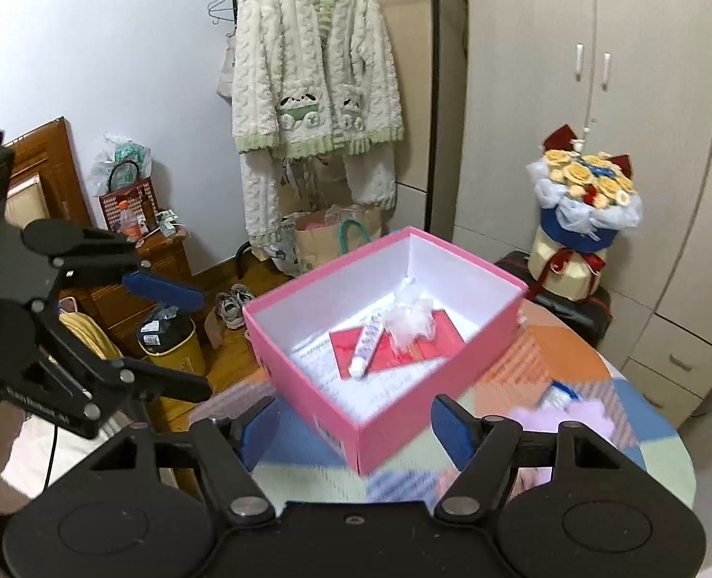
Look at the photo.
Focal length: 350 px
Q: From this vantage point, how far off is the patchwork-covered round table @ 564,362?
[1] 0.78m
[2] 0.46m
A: 2
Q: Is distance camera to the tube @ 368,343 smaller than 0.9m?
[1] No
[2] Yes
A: 2
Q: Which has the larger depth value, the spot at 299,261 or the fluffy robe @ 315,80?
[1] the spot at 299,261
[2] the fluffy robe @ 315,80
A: 1
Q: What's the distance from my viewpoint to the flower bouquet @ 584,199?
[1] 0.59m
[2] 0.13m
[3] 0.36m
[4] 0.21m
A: 1
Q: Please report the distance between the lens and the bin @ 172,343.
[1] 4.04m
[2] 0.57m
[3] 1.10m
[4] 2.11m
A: 3
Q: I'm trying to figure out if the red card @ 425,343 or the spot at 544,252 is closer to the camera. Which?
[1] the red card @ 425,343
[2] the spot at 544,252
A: 1
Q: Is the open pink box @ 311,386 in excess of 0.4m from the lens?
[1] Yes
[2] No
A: 2
